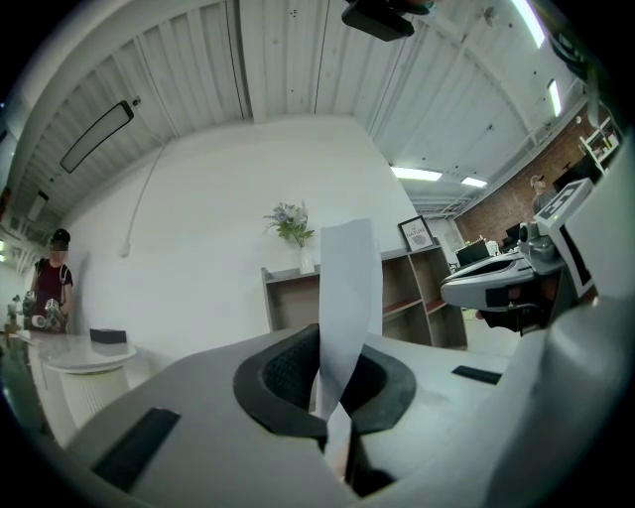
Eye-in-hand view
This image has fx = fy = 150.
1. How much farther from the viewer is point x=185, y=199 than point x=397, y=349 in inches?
That's about 27.7 in.
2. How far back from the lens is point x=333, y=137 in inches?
It's about 45.4 in away.
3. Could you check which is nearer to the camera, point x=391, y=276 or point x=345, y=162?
Point x=391, y=276, I think.
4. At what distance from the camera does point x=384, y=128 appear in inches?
Somewhere near 65.3 in.
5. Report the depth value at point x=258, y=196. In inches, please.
The camera is 32.8 in from point x=258, y=196.
